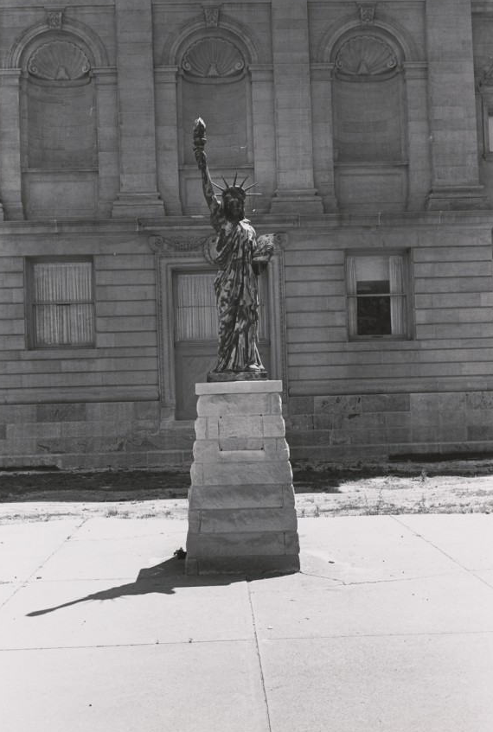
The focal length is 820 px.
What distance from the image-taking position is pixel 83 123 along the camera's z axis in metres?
23.0

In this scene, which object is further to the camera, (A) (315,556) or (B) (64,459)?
(B) (64,459)

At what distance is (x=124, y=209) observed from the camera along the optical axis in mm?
22056

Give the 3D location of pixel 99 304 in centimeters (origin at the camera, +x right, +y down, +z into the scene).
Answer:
(-398, -166, 2213)

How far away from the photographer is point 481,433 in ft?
73.4

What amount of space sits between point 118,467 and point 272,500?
43.1 feet

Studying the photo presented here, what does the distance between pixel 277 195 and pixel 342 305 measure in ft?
11.4

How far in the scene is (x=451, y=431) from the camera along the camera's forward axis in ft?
73.3

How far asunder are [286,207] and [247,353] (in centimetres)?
1356

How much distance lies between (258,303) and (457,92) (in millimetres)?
15797

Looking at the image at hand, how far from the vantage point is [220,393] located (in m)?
8.96

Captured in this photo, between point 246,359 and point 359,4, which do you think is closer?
point 246,359

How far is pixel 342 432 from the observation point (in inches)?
871

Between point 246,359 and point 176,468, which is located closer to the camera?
point 246,359

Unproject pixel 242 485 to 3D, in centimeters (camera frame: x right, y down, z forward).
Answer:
(-4, 128, 883)

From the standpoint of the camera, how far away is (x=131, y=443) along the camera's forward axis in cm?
2185

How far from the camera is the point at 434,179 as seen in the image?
893 inches

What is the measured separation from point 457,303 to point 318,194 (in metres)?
4.84

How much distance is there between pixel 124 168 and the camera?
22244mm

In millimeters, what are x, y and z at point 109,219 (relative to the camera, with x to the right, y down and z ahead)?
(-3674, -3939, 21974)

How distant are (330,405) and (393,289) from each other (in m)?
3.80
